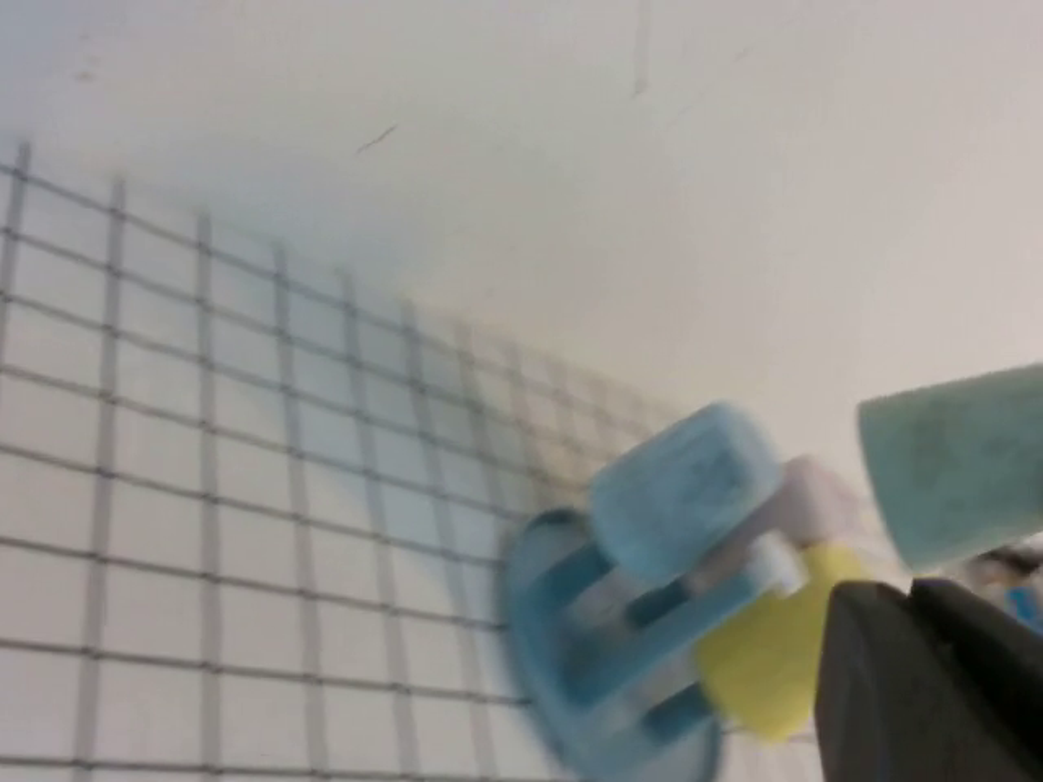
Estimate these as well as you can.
Input: Before I do anything, I need to know how wide the light blue cup near (668, 500) is. Roughly is fine. Write numbers in words.
Output: six centimetres
Input: What's the overall length of the light blue cup near (668, 500)? Roughly is fine. Write numbers in words.
Output: eleven centimetres
